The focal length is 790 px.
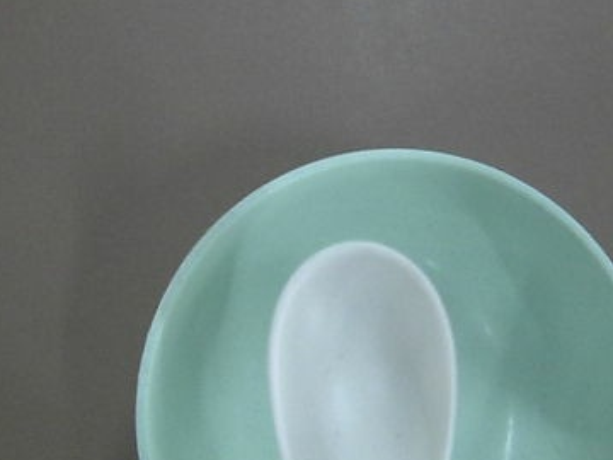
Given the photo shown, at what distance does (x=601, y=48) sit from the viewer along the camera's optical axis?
0.28 meters

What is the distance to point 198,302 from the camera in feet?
0.68

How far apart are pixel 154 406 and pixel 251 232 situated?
0.169 feet

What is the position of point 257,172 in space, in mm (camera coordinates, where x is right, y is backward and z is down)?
(-16, -265, -19)

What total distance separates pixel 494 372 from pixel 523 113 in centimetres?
9.3

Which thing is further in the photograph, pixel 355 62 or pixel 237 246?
pixel 355 62

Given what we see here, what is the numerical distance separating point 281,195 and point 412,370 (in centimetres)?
6.4

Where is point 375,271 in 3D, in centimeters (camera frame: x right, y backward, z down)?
(1.6, -17.8, 0.9)

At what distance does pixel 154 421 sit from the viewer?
194 mm

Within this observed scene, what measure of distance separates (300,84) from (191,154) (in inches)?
1.74

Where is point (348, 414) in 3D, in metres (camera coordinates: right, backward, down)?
(0.008, -0.158, 0.037)

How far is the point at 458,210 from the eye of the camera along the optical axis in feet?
0.73

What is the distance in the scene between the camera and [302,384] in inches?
6.38

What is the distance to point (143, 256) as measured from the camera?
0.26 meters

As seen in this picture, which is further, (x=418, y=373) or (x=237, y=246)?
(x=237, y=246)

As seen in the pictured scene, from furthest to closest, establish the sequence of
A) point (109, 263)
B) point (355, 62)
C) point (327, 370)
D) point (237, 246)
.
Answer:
point (355, 62) > point (109, 263) > point (237, 246) > point (327, 370)

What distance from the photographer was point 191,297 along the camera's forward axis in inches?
8.03

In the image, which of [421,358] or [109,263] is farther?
[109,263]

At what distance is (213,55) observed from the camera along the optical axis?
0.894 feet

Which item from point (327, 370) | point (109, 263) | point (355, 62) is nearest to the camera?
point (327, 370)

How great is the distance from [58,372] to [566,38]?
8.14 inches

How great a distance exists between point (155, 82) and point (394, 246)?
0.10 meters

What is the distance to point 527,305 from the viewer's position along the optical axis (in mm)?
229
